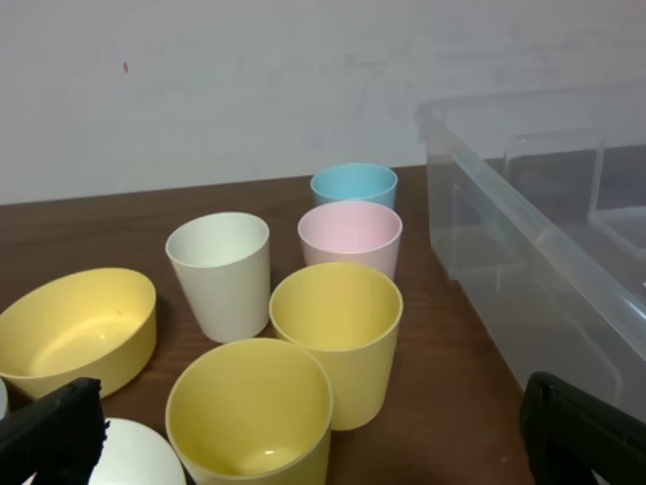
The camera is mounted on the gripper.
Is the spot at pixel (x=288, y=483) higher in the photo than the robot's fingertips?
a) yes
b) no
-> b) no
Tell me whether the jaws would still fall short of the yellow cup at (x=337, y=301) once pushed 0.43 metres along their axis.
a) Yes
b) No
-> b) No
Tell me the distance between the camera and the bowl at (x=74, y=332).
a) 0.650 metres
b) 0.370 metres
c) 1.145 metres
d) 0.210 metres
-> b) 0.370 metres
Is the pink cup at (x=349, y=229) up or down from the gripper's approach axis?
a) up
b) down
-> b) down
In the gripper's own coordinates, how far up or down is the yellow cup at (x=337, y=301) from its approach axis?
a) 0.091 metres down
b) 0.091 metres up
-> a) 0.091 metres down
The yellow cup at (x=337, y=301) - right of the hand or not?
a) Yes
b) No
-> a) Yes
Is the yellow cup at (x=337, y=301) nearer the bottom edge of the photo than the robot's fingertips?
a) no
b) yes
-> a) no
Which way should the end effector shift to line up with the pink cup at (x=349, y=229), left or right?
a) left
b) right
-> b) right
